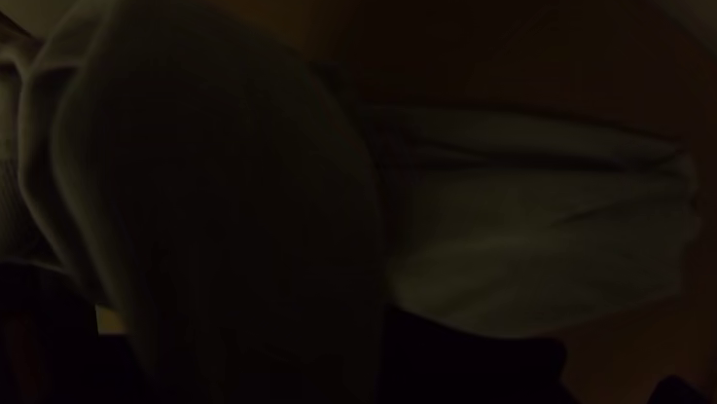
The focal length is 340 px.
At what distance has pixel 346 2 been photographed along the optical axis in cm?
23.1

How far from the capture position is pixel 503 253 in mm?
190

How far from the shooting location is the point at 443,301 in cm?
18.7

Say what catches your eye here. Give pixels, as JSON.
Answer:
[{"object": "ribbed band", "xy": [12, 214]}]

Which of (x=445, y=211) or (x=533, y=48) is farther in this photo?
(x=533, y=48)

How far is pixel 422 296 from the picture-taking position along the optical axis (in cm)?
18.6

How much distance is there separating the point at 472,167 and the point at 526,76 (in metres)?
0.117

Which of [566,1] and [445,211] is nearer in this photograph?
[445,211]

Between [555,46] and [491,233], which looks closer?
[491,233]

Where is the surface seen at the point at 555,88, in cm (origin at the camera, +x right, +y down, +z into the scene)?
(16.8, -9.3, 23.6)

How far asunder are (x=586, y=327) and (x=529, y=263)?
13.3 cm

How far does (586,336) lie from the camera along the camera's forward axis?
0.239 meters

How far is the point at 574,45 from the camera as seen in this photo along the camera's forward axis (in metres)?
0.236

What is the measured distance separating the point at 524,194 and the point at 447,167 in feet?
0.182

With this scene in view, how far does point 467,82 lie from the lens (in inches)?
9.14

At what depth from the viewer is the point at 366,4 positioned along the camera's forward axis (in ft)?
0.762

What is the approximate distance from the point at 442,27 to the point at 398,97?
0.254 ft

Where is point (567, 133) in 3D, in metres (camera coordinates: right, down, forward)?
(0.172, -0.054, 0.232)
